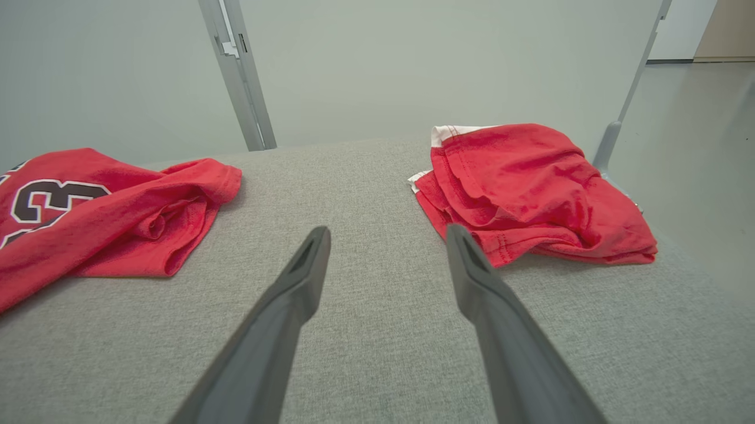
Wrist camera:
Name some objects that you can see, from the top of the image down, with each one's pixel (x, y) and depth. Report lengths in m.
red cloth: [518, 189]; 0.241 m
red cloth: [85, 212]; 0.220 m

